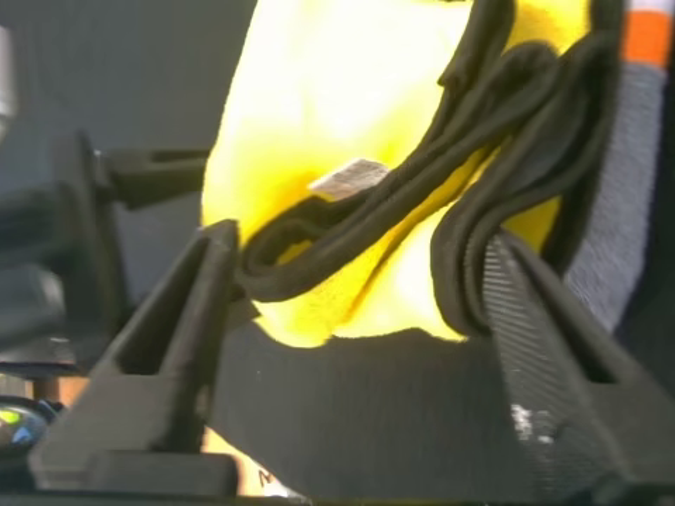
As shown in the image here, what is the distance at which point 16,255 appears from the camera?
15.2cm

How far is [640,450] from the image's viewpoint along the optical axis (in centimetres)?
7.6

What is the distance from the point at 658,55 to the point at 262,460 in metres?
0.348

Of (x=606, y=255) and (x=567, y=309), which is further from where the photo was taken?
(x=606, y=255)

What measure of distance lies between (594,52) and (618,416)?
109mm

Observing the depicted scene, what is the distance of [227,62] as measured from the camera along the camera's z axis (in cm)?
35.5

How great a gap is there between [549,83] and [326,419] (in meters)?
0.254

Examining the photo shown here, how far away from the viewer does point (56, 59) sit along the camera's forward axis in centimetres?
53.8

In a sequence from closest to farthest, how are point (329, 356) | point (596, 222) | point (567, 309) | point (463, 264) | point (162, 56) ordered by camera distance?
1. point (567, 309)
2. point (463, 264)
3. point (596, 222)
4. point (329, 356)
5. point (162, 56)

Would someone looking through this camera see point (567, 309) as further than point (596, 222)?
No

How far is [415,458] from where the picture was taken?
0.907 ft

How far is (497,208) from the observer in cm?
13.0

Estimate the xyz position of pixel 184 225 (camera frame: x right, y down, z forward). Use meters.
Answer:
(-0.135, -0.024, 0.398)

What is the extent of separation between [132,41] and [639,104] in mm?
432

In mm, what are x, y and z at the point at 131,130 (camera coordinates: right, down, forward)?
(-203, -121, 441)

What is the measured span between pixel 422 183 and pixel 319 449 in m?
0.244

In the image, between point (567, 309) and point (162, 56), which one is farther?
point (162, 56)

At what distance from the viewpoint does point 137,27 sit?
16.95 inches

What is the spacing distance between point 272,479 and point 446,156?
1.005 ft

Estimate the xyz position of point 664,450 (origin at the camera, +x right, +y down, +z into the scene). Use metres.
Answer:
(0.053, 0.032, 0.076)

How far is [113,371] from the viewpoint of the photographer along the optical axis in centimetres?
8.3

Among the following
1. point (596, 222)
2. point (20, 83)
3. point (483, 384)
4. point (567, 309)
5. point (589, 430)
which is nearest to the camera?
point (589, 430)

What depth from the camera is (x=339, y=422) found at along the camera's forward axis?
309 mm
